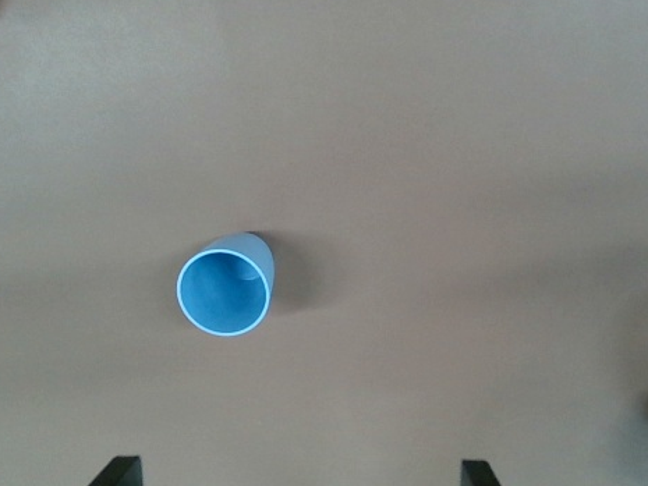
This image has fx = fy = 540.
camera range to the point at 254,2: 0.49m
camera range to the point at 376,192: 0.53m
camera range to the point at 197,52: 0.50m
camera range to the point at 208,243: 0.55m
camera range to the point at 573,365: 0.57m
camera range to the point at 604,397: 0.58m
